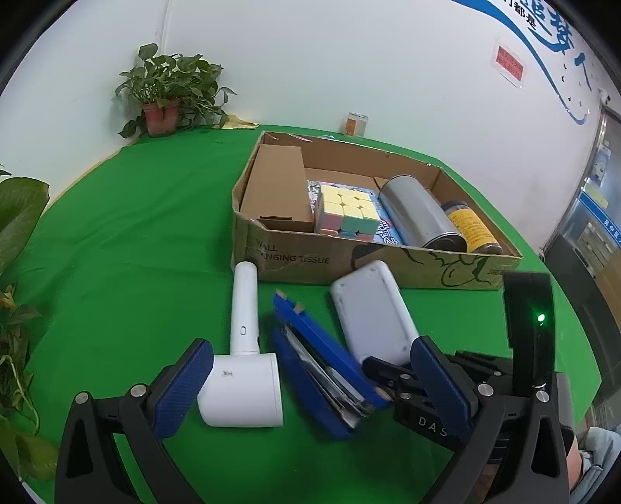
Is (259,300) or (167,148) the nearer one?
(259,300)

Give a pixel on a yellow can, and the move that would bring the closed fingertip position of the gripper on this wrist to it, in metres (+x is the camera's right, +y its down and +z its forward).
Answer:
(472, 228), offset (0.235, -0.091, 0.154)

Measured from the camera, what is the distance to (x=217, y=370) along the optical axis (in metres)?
0.140

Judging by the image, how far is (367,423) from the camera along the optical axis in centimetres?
17.2

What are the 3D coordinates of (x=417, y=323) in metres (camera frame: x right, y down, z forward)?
(0.127, 0.067, 0.259)

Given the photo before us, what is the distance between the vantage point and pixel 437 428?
91 mm

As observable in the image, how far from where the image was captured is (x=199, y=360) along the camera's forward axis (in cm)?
9.3

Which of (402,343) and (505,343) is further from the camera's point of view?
(505,343)

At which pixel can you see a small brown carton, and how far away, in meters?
[275,185], 0.295 meters

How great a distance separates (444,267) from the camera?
26.9 cm

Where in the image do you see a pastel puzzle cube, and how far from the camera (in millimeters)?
[347,211], 225 millimeters

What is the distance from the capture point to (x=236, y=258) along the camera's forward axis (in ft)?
0.854

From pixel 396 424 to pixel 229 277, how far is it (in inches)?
9.26

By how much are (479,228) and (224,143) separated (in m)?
0.698

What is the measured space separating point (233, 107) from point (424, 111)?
863mm

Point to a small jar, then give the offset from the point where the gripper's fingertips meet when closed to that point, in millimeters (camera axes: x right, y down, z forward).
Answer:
(356, 124), offset (187, -620, 707)

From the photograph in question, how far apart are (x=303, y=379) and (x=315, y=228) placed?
14.5cm

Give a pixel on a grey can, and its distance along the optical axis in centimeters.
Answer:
[418,213], 29.1 centimeters

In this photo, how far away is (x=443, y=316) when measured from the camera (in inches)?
10.68

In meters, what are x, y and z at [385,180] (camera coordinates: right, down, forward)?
(0.187, -0.217, 0.543)

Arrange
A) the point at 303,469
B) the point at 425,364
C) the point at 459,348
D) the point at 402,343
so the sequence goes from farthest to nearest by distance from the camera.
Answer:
the point at 459,348 → the point at 402,343 → the point at 303,469 → the point at 425,364

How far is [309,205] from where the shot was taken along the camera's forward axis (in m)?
0.273
